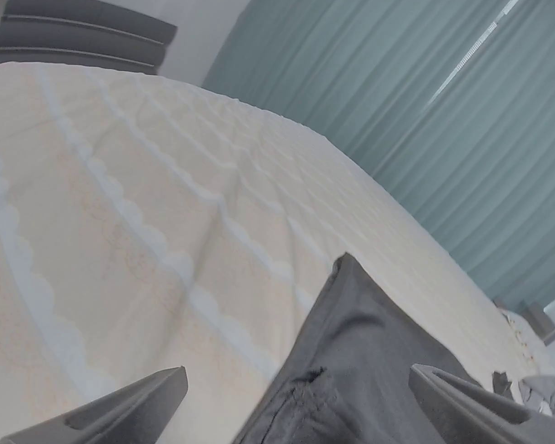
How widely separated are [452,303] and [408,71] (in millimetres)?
1477

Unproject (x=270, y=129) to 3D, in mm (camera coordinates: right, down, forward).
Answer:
(-19, -241, 606)

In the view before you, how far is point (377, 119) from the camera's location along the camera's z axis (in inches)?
55.99

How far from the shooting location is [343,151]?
5.116ft

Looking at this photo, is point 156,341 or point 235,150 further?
point 235,150

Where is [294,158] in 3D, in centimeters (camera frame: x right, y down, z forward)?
(3.6, -13.9, 51.3)

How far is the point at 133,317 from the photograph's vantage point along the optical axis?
0.338 ft

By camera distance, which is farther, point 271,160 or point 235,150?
point 271,160

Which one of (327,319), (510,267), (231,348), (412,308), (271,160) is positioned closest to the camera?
(231,348)

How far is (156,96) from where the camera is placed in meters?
0.341

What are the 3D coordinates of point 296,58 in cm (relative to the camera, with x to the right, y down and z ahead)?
(11.7, -120.3, 157.3)

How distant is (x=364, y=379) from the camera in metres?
0.142

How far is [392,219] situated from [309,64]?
1414 mm

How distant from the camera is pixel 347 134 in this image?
5.017ft

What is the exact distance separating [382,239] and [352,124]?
4.233ft

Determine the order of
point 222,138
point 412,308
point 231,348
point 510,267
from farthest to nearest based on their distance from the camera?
1. point 510,267
2. point 222,138
3. point 412,308
4. point 231,348

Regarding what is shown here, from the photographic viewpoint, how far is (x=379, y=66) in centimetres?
133.6

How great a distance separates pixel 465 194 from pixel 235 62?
1.997 metres

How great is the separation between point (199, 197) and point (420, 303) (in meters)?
0.353

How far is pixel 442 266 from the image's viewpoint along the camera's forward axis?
689mm

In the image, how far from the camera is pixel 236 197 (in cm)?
24.7

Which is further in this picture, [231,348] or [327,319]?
[327,319]

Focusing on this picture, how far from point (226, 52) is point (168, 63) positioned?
0.486 metres
